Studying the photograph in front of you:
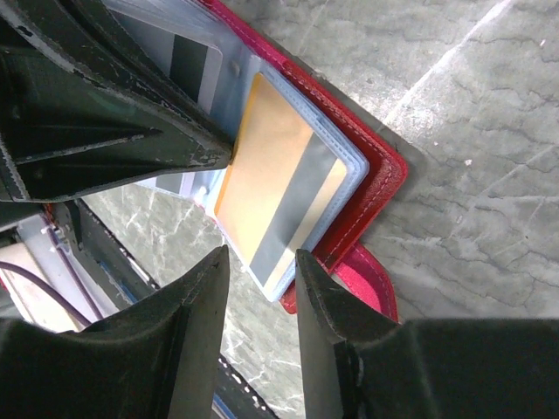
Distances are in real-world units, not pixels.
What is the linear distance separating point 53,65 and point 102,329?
86mm

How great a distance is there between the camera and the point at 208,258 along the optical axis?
127mm

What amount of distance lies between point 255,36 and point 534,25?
0.288 feet

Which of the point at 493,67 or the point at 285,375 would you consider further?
the point at 285,375

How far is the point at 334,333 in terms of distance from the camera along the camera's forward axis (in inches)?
2.67

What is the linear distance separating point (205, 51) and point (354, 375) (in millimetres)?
127

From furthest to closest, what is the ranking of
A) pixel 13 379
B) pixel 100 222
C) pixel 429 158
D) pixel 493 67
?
pixel 100 222 > pixel 429 158 > pixel 493 67 > pixel 13 379

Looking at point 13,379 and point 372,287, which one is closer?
point 13,379

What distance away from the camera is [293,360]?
215 millimetres

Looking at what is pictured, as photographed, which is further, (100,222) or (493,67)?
(100,222)

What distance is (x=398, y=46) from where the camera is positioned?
0.11 m

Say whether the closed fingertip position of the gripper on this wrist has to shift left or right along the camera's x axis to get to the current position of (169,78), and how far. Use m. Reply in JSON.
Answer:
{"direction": "left", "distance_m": 0.034}

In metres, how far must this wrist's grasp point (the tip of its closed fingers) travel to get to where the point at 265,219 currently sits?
0.02

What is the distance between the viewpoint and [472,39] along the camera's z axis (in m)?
0.09

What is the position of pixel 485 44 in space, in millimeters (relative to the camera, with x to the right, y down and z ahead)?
(50, -40, 92)

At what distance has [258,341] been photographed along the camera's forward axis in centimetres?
23.4

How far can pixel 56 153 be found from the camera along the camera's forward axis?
0.13m

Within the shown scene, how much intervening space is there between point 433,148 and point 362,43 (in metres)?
0.04

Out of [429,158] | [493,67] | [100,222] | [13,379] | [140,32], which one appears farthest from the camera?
[100,222]

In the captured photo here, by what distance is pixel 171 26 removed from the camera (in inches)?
5.38

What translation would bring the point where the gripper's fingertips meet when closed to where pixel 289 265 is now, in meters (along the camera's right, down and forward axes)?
(0.012, 0.005, 0.007)

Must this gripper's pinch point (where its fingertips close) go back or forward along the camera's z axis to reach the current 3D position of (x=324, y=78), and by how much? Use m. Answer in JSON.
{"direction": "back", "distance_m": 0.022}

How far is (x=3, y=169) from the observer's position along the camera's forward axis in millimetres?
123

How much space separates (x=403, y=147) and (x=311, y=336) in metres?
0.07

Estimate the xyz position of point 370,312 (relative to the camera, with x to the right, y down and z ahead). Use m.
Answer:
(0.020, 0.023, 0.084)

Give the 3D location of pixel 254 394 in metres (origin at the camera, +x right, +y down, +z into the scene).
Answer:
(-0.018, 0.133, 0.272)

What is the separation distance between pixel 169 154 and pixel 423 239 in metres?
0.10
